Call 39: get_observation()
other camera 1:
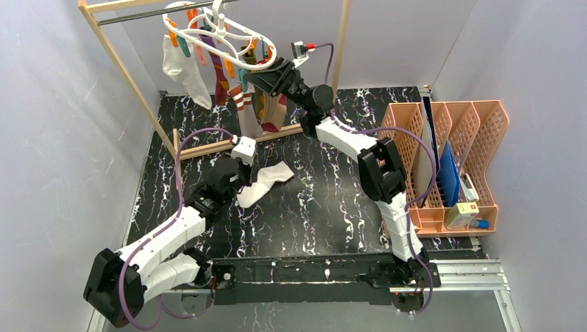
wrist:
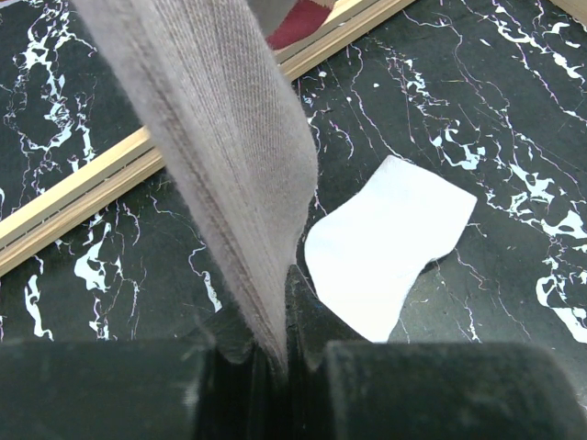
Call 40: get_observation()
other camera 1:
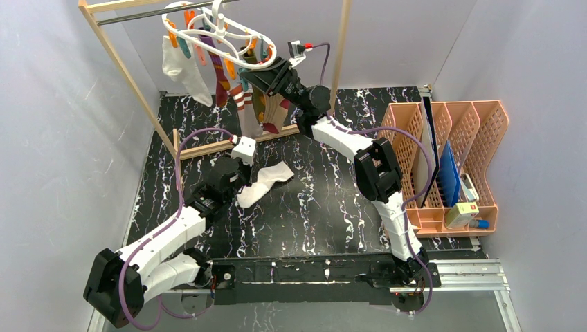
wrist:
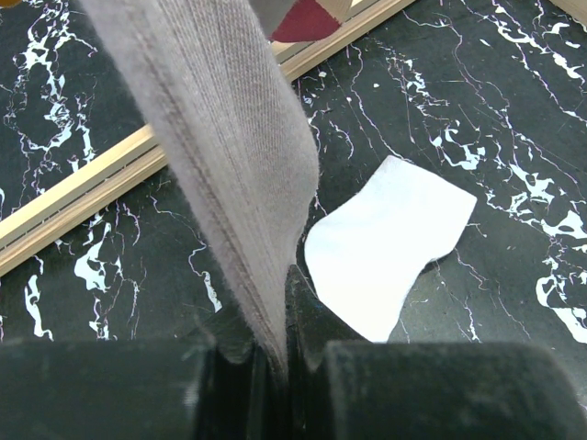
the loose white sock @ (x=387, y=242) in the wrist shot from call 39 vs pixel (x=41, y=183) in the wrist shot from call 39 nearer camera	The loose white sock @ (x=387, y=242) in the wrist shot from call 39.
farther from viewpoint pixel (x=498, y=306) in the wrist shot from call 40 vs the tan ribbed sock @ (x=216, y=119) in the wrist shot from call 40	Pixel (x=498, y=306) in the wrist shot from call 40.
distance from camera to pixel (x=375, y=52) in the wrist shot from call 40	358 millimetres.
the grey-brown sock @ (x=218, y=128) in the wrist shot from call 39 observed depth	73 millimetres.
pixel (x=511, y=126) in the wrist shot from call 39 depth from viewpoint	318 millimetres.
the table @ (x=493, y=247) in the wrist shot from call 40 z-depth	288 millimetres.
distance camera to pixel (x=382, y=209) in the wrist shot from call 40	295 millimetres.
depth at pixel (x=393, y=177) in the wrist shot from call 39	301 millimetres.
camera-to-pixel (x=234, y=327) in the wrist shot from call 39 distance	84 millimetres.
